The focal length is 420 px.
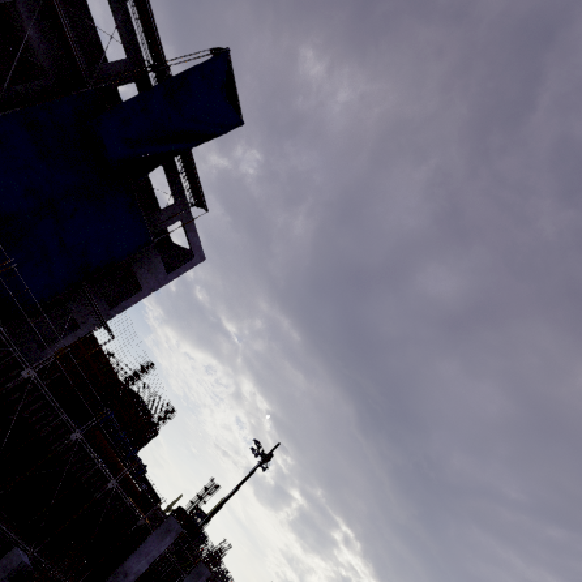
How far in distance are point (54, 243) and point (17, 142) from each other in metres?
4.50

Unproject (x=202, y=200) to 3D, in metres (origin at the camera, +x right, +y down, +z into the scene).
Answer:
(-5.25, -5.42, 24.40)

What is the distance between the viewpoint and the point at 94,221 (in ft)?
65.8

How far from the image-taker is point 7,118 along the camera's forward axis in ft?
52.7

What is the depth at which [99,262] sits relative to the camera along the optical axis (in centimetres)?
2102

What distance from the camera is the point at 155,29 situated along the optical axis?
753 inches

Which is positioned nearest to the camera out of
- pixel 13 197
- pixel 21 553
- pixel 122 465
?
pixel 21 553

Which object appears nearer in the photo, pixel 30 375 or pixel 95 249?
pixel 30 375

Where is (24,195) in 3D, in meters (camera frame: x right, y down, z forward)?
(-11.29, -4.10, 17.47)

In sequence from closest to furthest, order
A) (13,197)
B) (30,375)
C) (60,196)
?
(30,375) < (13,197) < (60,196)

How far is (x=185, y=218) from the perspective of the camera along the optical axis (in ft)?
85.2

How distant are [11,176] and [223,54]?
12171 mm

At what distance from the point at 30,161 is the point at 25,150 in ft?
1.45

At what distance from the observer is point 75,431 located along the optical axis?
64.5ft

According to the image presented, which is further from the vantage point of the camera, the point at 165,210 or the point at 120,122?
the point at 165,210

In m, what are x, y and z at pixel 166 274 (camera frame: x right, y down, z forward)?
(-7.93, -1.12, 26.38)

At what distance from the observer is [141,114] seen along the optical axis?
19.5 meters

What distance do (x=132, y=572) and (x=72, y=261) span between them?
13519 mm

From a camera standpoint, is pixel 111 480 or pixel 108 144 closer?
pixel 108 144

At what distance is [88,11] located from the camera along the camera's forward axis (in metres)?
21.5

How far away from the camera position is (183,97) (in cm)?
2081

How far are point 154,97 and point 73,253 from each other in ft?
27.7

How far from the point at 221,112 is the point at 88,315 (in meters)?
13.5
